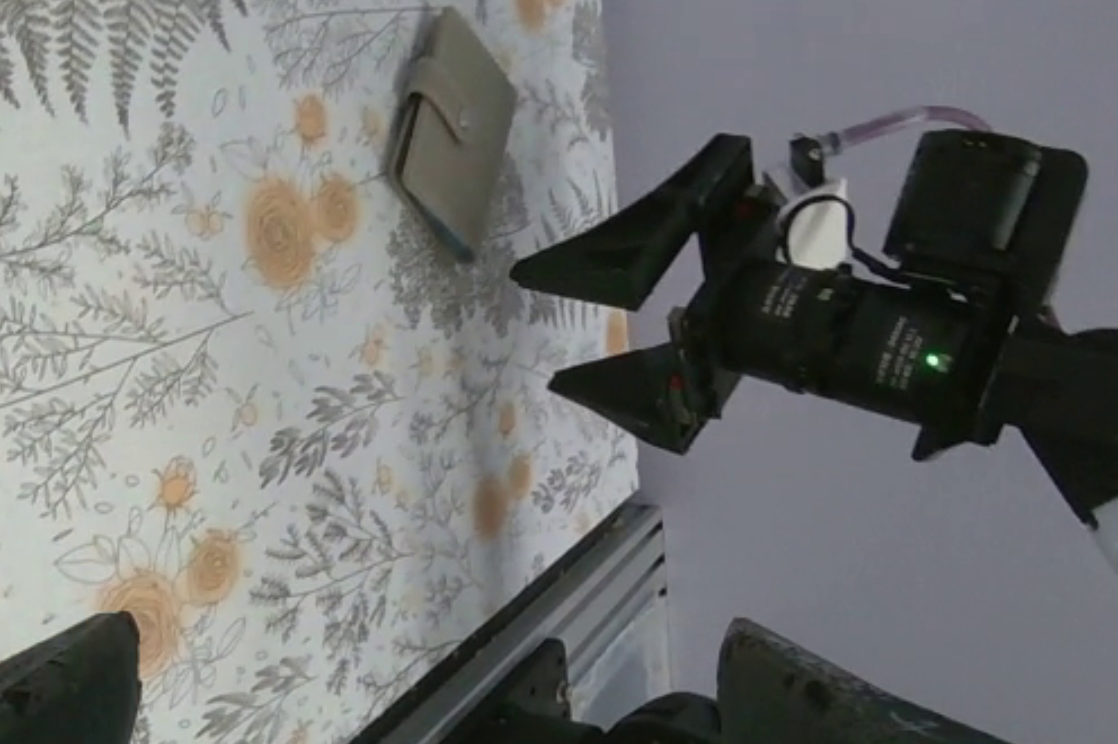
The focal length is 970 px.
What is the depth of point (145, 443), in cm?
35.2
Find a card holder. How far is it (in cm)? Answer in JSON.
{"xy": [458, 95], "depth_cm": 48.5}
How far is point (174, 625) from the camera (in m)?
0.370
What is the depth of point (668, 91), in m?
0.681
